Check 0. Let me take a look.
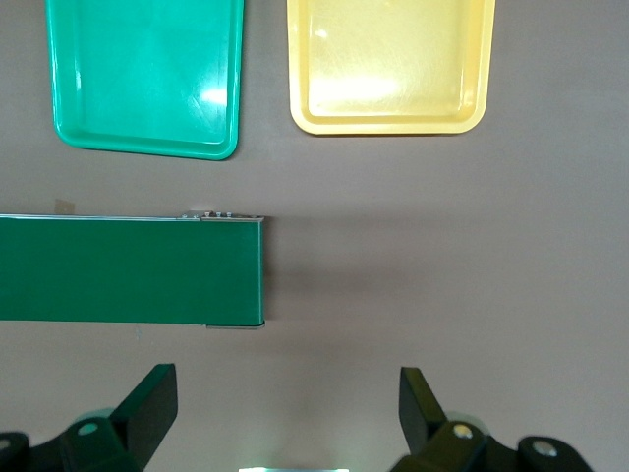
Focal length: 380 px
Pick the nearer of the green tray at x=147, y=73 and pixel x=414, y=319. green tray at x=147, y=73
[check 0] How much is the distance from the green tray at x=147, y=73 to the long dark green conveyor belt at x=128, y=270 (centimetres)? 27.4
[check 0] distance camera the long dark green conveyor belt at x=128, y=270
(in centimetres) 51.9
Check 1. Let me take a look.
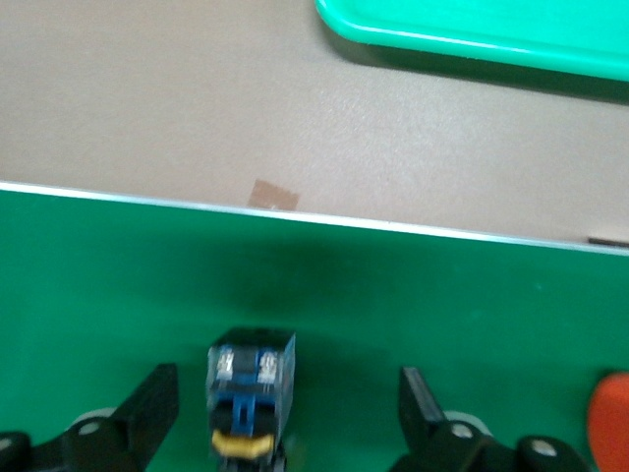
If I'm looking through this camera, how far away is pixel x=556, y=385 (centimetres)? 16.3
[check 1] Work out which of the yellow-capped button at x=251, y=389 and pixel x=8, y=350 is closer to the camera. yellow-capped button at x=251, y=389
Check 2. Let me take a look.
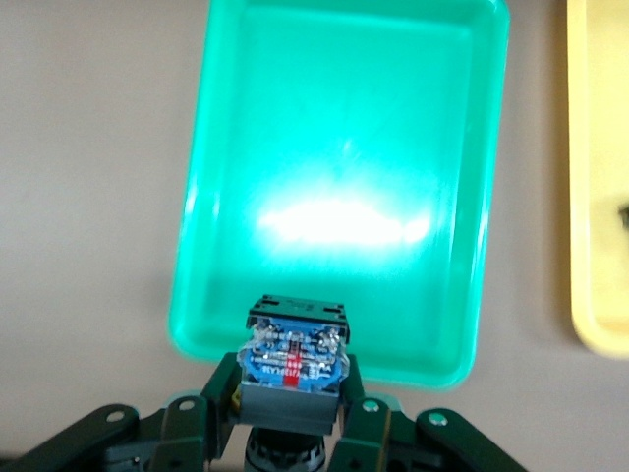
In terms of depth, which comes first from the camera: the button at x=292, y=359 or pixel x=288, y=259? button at x=292, y=359
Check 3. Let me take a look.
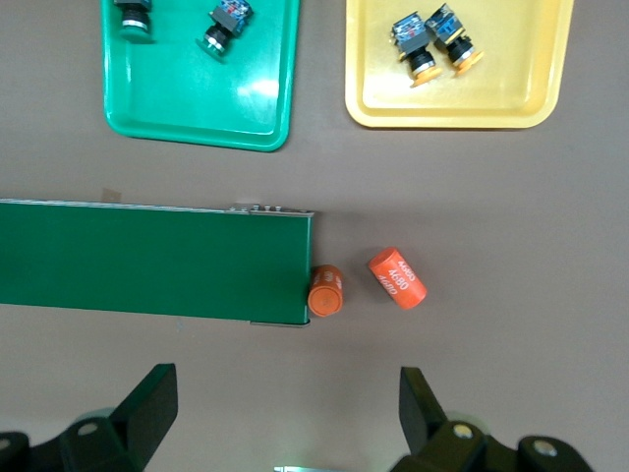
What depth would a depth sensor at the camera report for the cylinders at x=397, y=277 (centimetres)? 52.2
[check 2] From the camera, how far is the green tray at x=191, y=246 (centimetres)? 32.0
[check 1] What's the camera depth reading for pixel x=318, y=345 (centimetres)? 17.0
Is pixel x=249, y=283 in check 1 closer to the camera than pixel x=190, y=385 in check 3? yep
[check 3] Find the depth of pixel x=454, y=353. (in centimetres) 59.3
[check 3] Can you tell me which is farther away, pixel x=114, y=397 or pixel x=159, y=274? pixel x=114, y=397
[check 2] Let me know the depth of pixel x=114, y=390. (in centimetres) 33.7
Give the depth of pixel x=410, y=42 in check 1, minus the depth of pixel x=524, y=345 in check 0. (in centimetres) -42.3
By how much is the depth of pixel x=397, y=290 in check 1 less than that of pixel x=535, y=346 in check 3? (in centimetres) 41.6
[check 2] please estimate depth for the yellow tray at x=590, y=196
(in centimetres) 33.0
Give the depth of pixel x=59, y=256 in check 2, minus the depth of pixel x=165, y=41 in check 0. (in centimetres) -17.4
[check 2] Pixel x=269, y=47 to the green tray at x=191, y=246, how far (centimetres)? 19.2
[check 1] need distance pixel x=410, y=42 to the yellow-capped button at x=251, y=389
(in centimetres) 18.3
